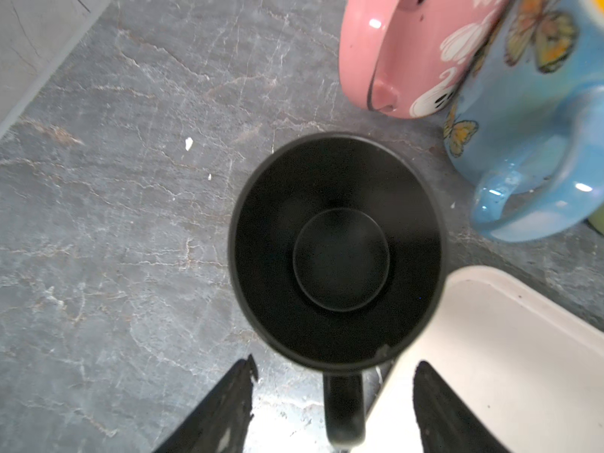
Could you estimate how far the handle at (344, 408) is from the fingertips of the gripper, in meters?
roughly 0.018 meters
